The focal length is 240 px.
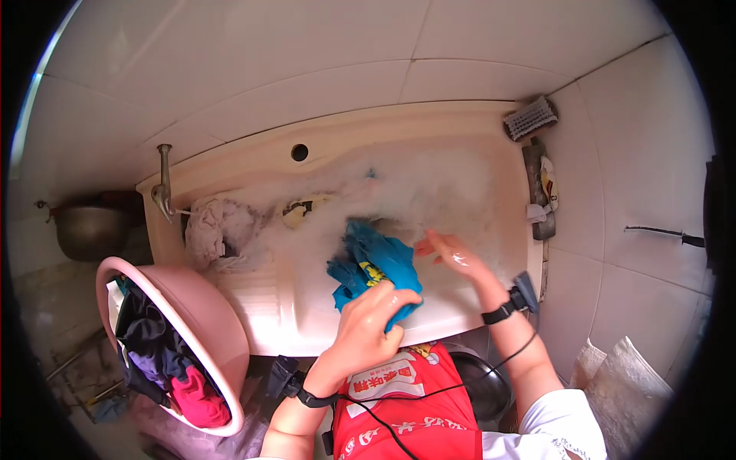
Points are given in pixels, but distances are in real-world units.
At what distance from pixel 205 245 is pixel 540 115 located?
0.79m

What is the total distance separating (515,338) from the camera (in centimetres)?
28.5

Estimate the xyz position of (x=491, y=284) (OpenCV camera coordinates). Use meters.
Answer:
(0.198, 0.107, 0.319)

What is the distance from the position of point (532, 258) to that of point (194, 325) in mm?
687

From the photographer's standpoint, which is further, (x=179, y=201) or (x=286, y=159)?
(x=179, y=201)

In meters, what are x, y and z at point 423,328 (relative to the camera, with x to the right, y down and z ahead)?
(0.131, 0.250, 0.467)

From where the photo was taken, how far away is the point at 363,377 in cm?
50.1

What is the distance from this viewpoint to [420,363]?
0.50 m

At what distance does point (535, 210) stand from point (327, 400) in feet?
1.66

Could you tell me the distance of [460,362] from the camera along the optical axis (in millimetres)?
805

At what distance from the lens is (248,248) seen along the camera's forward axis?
0.53 meters

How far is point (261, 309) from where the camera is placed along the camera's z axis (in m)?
0.49

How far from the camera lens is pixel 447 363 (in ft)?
1.63

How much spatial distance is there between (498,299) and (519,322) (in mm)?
56

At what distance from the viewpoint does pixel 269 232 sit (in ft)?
1.77

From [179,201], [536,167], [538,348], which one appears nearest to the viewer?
[538,348]

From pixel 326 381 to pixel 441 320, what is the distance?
0.32 m

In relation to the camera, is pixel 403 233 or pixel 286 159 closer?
pixel 286 159

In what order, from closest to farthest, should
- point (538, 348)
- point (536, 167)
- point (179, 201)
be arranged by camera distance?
point (538, 348)
point (536, 167)
point (179, 201)

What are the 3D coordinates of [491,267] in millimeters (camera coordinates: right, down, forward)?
(327, 134, 533)

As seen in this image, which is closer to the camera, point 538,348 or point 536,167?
point 538,348

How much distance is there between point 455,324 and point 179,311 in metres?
0.54

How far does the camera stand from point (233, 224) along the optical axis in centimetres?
51.4
